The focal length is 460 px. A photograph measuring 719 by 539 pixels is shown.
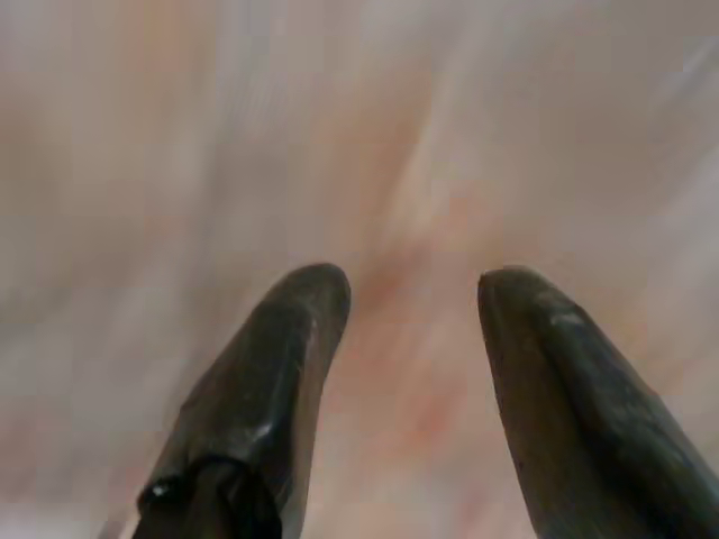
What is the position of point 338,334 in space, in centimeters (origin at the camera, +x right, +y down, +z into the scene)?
(-0.4, 1.5, 9.7)

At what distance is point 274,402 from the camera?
57mm

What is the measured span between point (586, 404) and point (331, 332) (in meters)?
0.043

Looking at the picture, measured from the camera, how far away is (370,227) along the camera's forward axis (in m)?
0.125

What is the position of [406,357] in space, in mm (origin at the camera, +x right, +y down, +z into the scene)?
(15, 29, 142)

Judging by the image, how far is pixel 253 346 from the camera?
6.3 centimetres

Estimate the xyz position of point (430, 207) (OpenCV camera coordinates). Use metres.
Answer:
(0.019, -0.015, 0.121)

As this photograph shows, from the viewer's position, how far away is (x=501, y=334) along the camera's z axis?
0.259 feet

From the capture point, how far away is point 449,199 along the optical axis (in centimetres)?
11.9

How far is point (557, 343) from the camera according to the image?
66 mm

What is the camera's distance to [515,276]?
8.8 cm

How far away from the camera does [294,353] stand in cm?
6.3

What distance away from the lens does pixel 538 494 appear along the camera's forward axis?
6.6cm
